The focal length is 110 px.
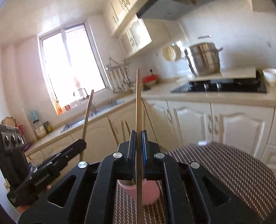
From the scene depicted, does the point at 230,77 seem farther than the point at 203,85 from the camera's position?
No

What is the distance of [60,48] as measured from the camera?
127.1 centimetres

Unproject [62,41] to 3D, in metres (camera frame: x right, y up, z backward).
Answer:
(-1.250, 1.129, -1.257)

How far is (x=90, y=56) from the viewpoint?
155.3 centimetres

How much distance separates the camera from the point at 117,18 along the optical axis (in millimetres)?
1118

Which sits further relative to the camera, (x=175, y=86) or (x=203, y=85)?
(x=175, y=86)

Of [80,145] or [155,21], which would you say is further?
[155,21]

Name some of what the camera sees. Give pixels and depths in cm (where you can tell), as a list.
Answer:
- dotted tablecloth [229, 168]
- pink cup [149, 192]: 22.8 cm
- white bowl [271, 77]

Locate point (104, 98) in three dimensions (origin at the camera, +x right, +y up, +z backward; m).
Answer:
(-0.512, 0.209, -1.661)

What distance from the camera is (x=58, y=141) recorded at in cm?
90.4

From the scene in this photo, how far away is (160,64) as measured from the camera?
5.124 feet

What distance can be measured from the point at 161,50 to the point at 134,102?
2.588ft

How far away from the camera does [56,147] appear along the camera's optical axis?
895mm

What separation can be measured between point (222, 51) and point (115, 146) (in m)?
1.49

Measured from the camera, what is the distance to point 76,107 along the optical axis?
1460 mm

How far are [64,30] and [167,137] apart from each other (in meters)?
2.29

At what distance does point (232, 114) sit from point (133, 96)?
112.6cm

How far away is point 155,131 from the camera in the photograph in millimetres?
1373
